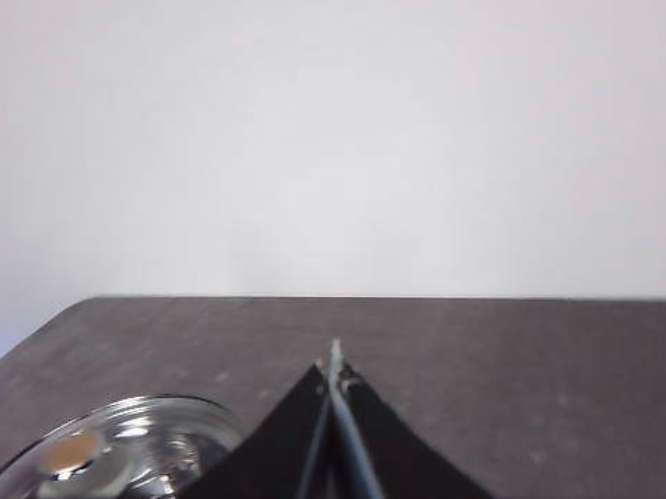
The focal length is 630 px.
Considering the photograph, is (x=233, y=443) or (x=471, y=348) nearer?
(x=233, y=443)

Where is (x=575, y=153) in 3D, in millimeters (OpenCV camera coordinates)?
(282, -112, 738)

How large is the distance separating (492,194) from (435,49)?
0.192 meters

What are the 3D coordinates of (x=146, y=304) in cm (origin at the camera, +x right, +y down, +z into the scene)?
(-31.5, 9.4, 106.8)

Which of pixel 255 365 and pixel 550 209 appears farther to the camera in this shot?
pixel 255 365

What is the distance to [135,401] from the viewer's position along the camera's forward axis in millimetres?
544

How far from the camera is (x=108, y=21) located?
875mm

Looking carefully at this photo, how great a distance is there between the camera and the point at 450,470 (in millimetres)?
88

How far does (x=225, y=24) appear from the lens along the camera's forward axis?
2.686 feet

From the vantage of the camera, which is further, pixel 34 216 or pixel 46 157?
pixel 34 216

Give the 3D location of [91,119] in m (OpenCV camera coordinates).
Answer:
(-0.366, -0.197, 0.965)

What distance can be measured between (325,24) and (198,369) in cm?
47.7

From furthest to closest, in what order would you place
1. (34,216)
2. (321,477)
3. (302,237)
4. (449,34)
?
1. (34,216)
2. (302,237)
3. (449,34)
4. (321,477)

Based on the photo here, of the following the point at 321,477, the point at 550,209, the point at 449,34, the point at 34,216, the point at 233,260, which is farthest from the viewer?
the point at 34,216

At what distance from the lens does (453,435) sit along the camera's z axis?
638mm

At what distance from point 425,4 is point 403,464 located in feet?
2.332

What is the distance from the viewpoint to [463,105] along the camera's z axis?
0.761m

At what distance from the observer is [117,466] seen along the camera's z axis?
46.1 cm

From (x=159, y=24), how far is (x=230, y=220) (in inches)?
11.49

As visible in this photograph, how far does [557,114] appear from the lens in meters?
0.726

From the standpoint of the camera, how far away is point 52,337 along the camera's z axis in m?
1.040

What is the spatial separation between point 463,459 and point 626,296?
0.340 metres

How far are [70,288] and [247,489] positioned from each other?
117.9 centimetres
